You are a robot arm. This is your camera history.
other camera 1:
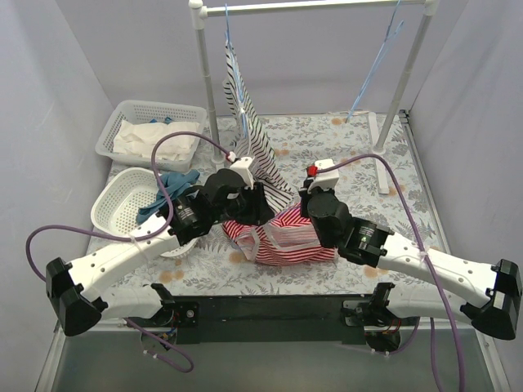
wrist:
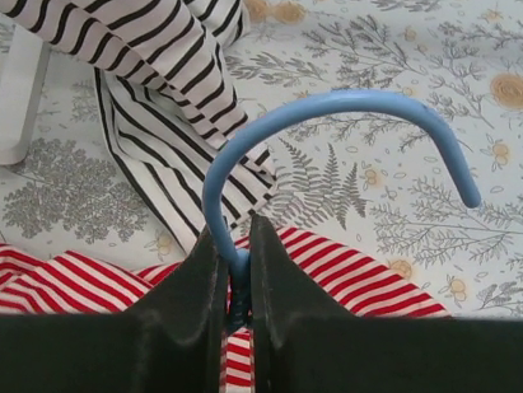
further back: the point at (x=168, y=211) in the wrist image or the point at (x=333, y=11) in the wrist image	point at (x=333, y=11) in the wrist image
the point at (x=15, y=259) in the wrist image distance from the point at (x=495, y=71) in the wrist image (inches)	17.3
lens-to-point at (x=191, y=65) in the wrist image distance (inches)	13.3
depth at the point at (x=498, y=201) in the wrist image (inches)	16.3
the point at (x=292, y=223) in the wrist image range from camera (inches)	15.9
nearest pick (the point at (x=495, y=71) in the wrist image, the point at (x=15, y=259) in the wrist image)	point at (x=15, y=259) in the wrist image
